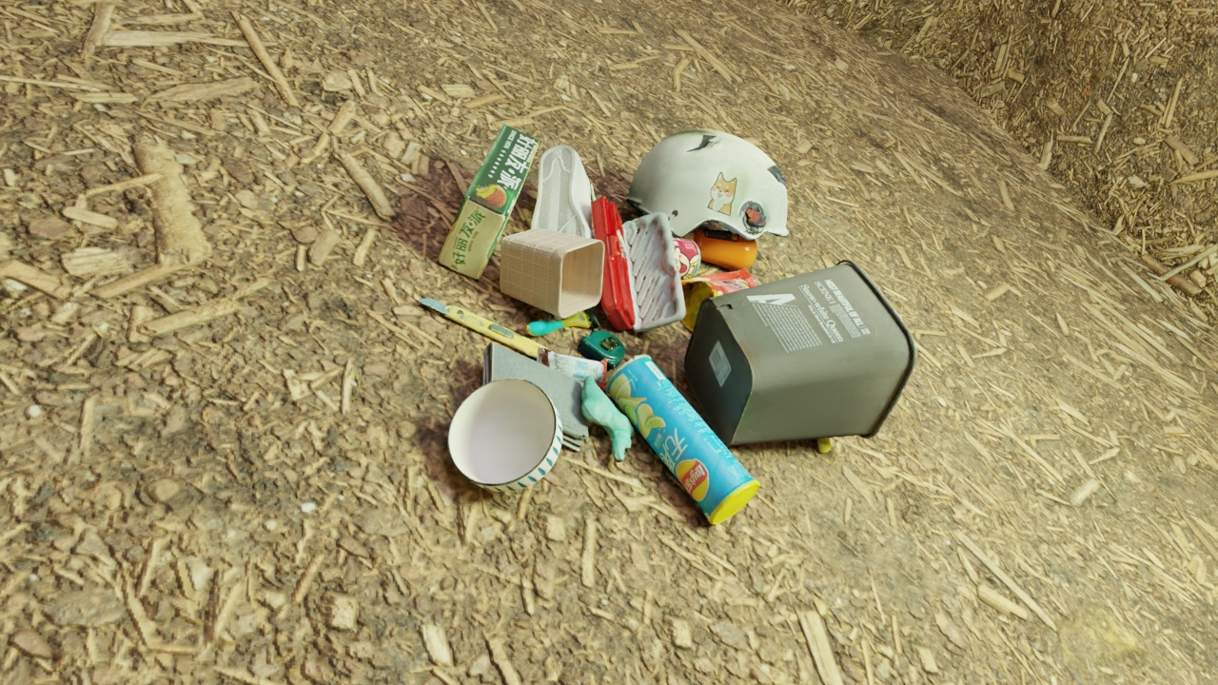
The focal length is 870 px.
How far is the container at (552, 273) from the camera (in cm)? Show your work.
Edge pixels: (499, 271), (603, 271)
Actual size across the line of sight ≈ 13.5 cm
Size in the image = 603 − 499 = 104 px
Distance from the camera = focal length × actual size ÷ size in the image = 870 × 13.5 ÷ 104 = 112.9 cm
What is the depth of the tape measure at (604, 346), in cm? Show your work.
Edge pixels: (581, 338), (624, 357)
Actual size across the line of sight ≈ 6.1 cm
Size in the image = √((624 − 581)² + (357 − 338)²) = 47 px
Distance from the camera = focal length × actual size ÷ size in the image = 870 × 6.1 ÷ 47 = 112.9 cm
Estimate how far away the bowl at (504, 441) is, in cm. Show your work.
Edge pixels: (447, 435), (562, 435)
Actual size across the line of sight ≈ 11.8 cm
Size in the image = 562 − 447 = 115 px
Distance from the camera = focal length × actual size ÷ size in the image = 870 × 11.8 ÷ 115 = 89.3 cm
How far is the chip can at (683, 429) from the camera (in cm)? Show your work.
Edge pixels: (616, 367), (740, 510)
Actual size across the line of sight ≈ 22.2 cm
Size in the image = √((740 − 616)² + (510 − 367)²) = 189 px
Distance from the camera = focal length × actual size ÷ size in the image = 870 × 22.2 ÷ 189 = 102.2 cm
